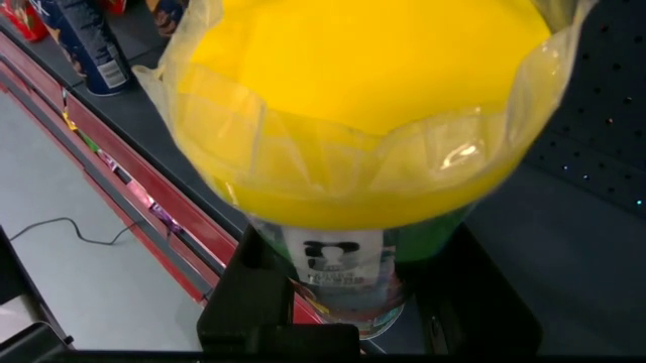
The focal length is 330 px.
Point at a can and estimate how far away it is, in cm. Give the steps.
Pixel: (73, 18)
Endpoints: (64, 53), (107, 24)
Apparent size = sqrt((107 - 64)^2 + (53 - 24)^2) = 52 px
Physical size: about 6.5 cm
Distance from the camera = focal length * physical size / apparent size = 330 * 6.5 / 52 = 41.2 cm
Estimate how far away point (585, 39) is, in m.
0.298
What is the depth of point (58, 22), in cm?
38.4
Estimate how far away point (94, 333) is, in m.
1.156
